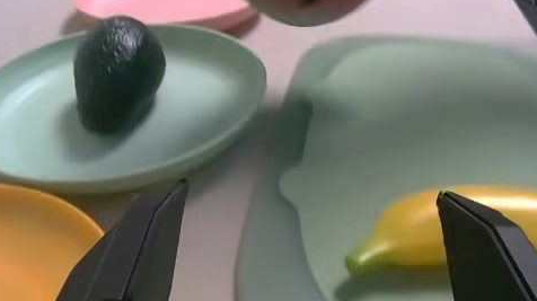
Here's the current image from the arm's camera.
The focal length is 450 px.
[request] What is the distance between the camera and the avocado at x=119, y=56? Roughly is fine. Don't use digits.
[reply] twenty-eight centimetres
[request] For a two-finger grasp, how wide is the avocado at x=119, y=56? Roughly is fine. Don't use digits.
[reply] six centimetres
